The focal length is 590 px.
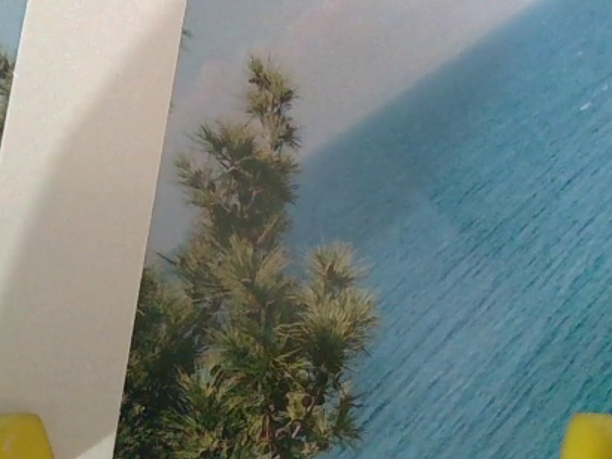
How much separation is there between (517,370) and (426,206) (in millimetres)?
42

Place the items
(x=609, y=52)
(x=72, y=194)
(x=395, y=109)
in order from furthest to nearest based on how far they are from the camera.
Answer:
(x=609, y=52) → (x=395, y=109) → (x=72, y=194)

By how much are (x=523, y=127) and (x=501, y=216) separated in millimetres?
21

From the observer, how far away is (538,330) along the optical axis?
0.427ft

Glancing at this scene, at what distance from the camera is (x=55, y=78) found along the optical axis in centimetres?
9.4

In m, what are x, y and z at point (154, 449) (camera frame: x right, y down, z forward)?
(-0.026, 0.038, 0.100)

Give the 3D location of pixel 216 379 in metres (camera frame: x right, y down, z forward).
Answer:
(-0.016, 0.027, 0.104)

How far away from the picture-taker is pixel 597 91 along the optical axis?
0.14m

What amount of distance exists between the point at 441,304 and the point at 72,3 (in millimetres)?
89

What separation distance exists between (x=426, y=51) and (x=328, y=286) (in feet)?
0.17

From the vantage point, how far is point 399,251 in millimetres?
117

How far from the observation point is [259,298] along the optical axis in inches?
4.20

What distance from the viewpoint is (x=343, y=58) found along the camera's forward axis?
0.372ft

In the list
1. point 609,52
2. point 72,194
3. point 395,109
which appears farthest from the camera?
point 609,52

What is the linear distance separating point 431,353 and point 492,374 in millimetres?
16

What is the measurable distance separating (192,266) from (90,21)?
45 millimetres

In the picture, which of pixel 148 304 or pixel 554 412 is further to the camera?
pixel 554 412

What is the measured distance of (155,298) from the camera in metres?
0.10

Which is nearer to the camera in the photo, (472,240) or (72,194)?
(72,194)

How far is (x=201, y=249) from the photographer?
0.10m

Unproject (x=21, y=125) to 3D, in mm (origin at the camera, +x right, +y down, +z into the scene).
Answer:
(-46, -17, 92)

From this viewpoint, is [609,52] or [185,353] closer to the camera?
[185,353]

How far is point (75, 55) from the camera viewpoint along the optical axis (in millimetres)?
95
